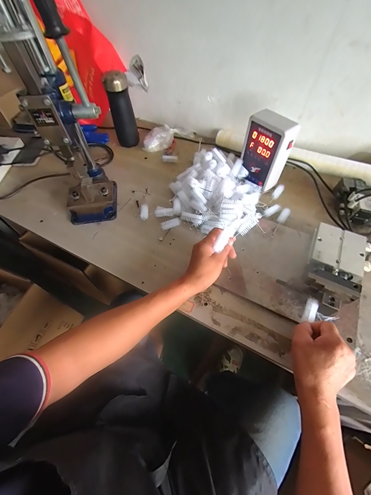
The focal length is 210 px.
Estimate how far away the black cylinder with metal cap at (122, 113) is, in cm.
68.3
